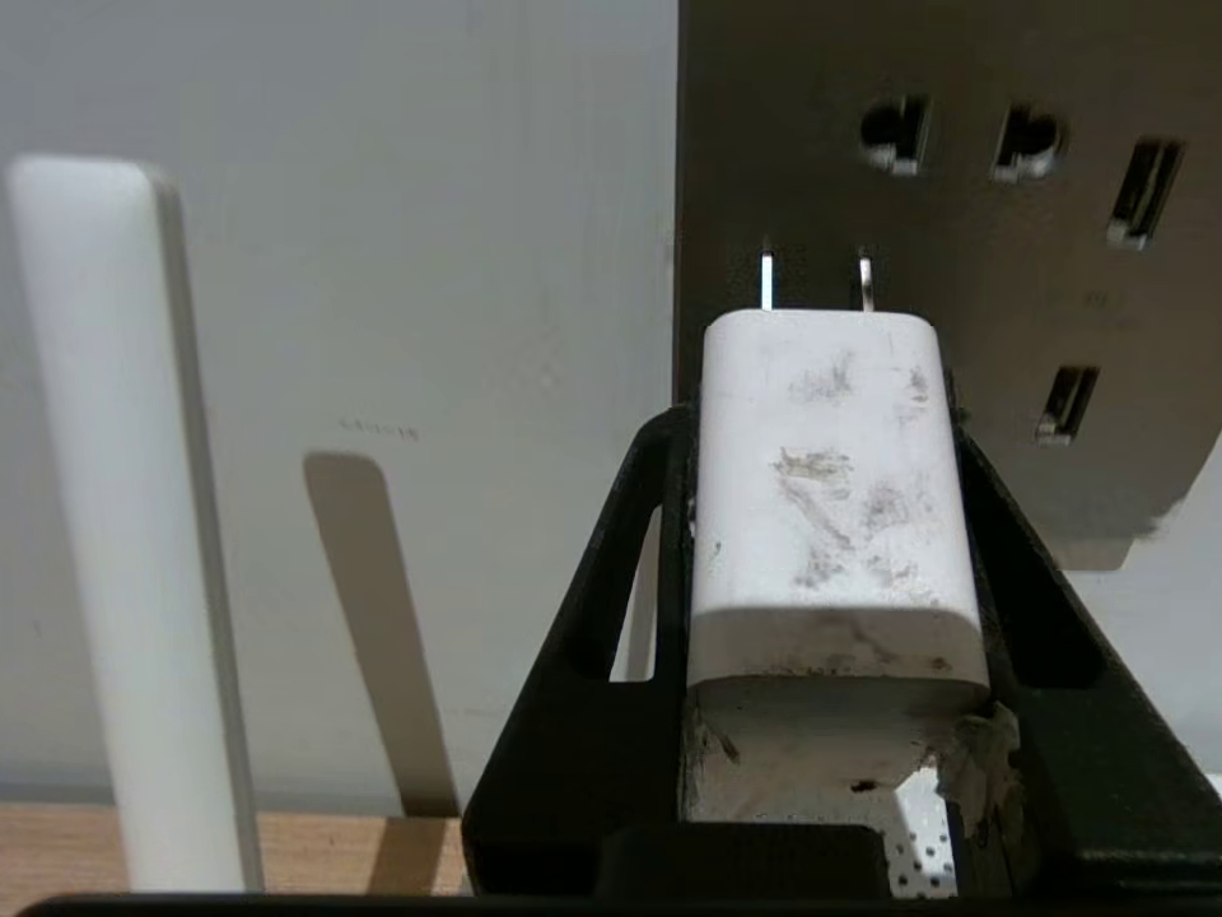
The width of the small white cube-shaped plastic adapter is 2.9 centimeters.
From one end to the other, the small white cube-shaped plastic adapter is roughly 5.8 centimeters.
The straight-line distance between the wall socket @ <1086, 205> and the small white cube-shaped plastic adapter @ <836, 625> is 7.0 centimeters.
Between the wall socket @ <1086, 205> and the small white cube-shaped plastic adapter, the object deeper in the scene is the wall socket.
